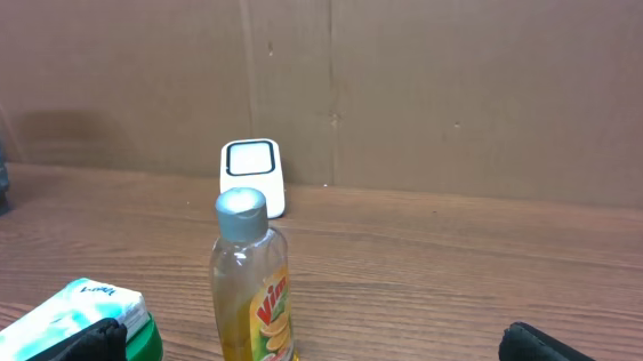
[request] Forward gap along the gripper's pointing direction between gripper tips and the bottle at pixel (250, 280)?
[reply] 12.0 centimeters
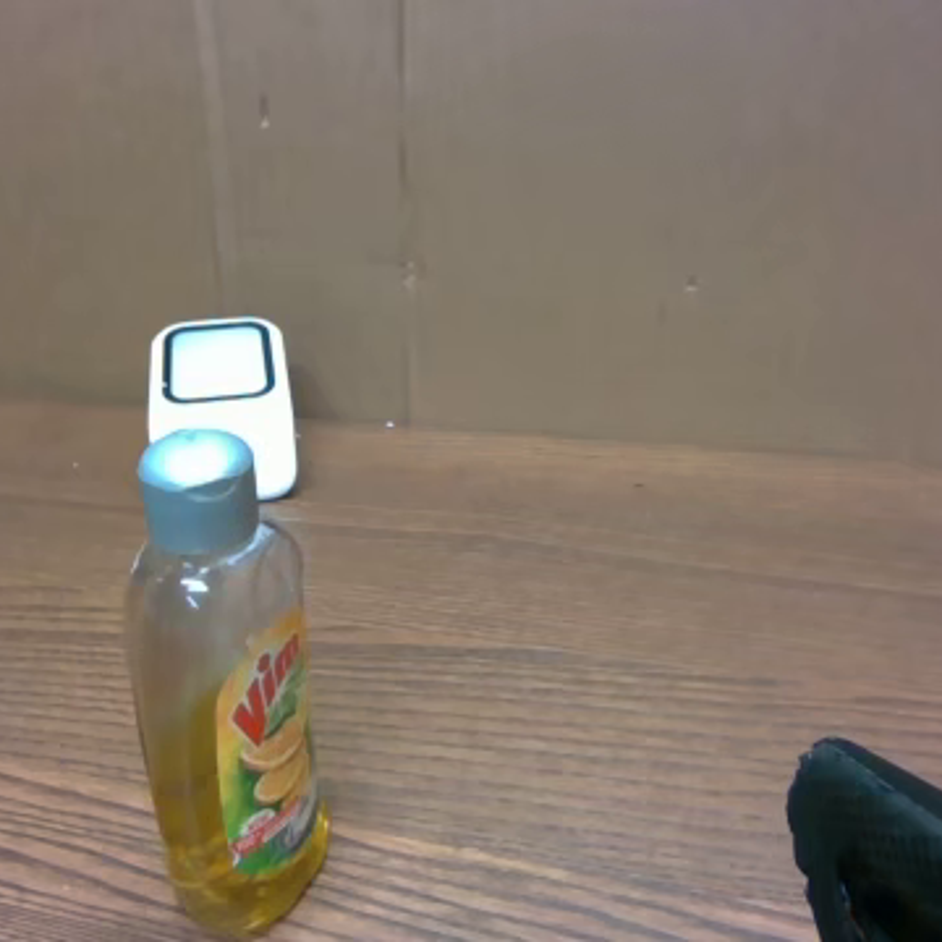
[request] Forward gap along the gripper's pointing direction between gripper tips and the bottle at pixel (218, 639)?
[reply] 12.0 centimeters
